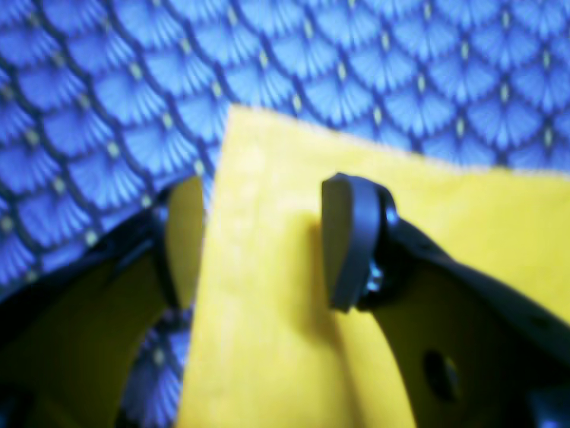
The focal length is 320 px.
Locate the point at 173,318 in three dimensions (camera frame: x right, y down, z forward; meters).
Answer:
(-0.046, 0.043, 0.131)

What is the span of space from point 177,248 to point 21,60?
14.6 centimetres

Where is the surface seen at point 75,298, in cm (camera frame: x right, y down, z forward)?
(-4.0, 1.6, 5.9)

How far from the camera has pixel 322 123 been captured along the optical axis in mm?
155

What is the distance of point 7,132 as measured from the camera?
0.471 ft

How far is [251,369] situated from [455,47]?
181 mm

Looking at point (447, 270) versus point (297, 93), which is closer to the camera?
point (447, 270)

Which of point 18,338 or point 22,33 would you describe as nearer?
point 18,338

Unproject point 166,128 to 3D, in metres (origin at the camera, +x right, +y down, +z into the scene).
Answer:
(-0.056, -0.040, 0.149)

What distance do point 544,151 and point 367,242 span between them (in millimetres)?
126

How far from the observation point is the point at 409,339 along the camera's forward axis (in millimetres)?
80

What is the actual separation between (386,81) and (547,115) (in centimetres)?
7.7

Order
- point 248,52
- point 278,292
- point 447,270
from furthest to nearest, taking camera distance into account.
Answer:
point 248,52, point 278,292, point 447,270

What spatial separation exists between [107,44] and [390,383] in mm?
201

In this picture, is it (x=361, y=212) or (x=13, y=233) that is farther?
(x=13, y=233)

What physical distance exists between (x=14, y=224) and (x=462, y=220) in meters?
0.197

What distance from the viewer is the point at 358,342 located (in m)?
0.130

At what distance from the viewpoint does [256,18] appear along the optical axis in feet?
0.545

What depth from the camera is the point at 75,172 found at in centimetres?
14.1

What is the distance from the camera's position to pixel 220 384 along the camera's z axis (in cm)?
12.5

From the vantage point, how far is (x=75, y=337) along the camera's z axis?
5.9 cm

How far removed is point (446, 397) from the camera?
2.70 inches

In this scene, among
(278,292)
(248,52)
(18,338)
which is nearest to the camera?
(18,338)
